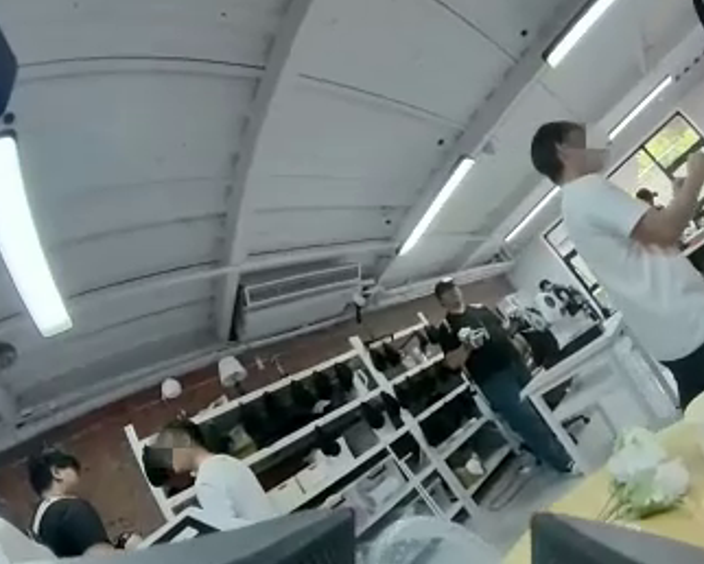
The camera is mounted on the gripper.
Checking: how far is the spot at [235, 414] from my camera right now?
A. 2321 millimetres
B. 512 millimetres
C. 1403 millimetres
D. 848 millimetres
A.
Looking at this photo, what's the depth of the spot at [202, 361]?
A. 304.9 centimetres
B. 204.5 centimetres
A.
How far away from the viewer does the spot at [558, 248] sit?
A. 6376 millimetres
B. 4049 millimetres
B.
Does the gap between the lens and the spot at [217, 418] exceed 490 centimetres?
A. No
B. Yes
A.
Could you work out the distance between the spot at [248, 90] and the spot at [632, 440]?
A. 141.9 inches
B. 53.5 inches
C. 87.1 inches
C.
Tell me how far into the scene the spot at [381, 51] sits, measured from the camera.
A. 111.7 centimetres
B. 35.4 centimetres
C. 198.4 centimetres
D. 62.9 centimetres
C.
